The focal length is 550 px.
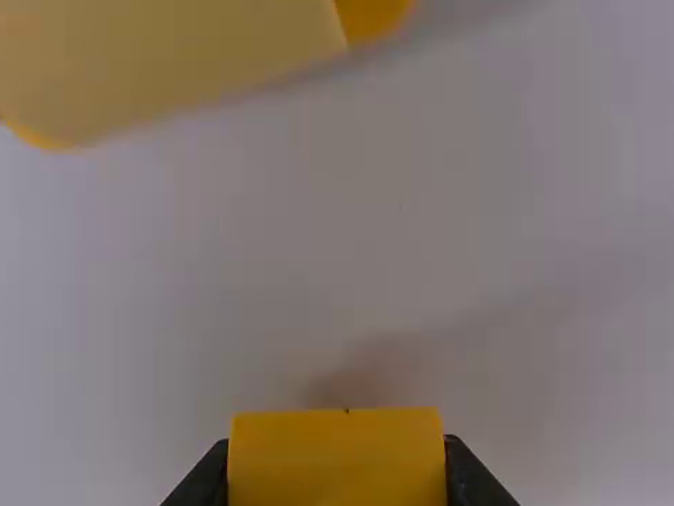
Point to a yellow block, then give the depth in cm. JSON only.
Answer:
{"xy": [339, 502], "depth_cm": 7.7}

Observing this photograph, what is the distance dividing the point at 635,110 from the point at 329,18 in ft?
0.172

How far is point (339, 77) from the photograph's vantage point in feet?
0.271

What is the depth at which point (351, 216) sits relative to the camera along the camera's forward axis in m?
0.092

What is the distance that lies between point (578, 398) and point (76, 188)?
0.330 feet

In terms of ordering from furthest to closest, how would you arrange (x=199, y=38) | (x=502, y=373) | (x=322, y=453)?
1. (x=502, y=373)
2. (x=322, y=453)
3. (x=199, y=38)

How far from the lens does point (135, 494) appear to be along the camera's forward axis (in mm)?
120

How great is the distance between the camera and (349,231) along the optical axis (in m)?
0.093

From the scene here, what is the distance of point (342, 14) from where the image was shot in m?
0.062

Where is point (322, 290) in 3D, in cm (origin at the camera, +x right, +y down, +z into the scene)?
(-0.3, 0.7, 9.8)

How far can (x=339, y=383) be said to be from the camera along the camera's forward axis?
0.106 meters

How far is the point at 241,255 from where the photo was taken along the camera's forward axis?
9.5 cm

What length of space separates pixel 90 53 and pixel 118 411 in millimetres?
77

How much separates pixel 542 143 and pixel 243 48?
50 mm

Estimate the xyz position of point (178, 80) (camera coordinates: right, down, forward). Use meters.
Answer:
(-0.018, -0.020, 0.064)

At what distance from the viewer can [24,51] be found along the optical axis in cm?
5.6

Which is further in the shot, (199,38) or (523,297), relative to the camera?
(523,297)

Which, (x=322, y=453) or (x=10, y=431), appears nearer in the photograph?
(x=322, y=453)
